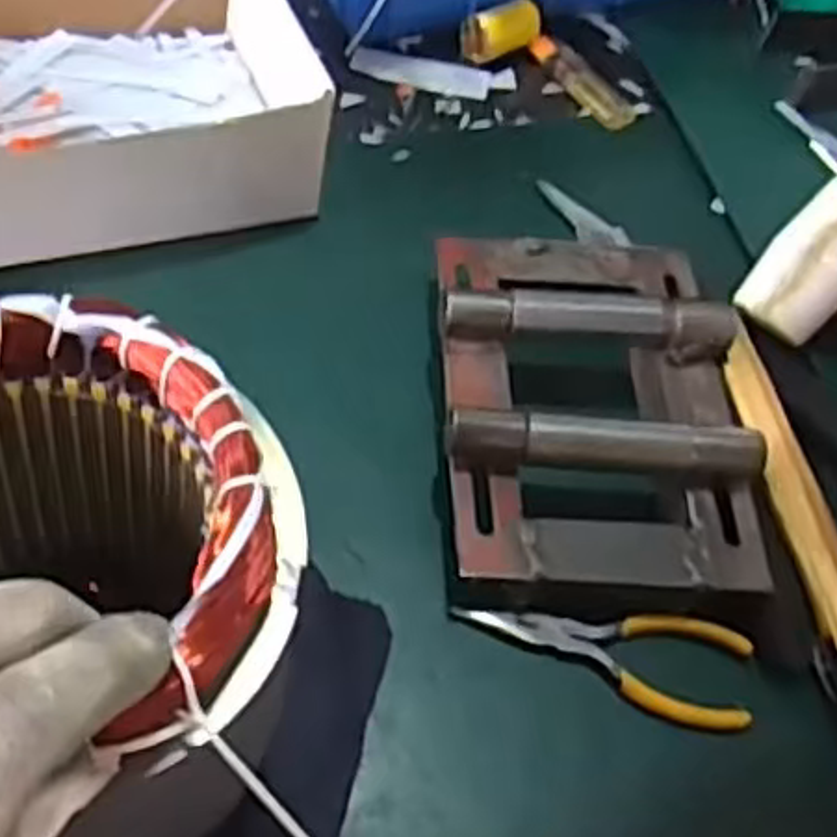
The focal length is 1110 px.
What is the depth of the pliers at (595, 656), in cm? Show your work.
Edge pixels: (452, 611), (751, 726)
True size across the view ≈ 13.5 cm
Size in the image = √((751 - 452)² + (726 - 611)²) = 320 px
Distance = focal length · true size / size in the image = 1110 · 13.5 / 320 = 46.8 cm
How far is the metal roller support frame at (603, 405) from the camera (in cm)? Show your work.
Edge pixels: (603, 244), (603, 617)
True size across the view ≈ 17.3 cm
Size in the image = 617 - 244 = 373 px
Distance = focal length · true size / size in the image = 1110 · 17.3 / 373 = 51.5 cm
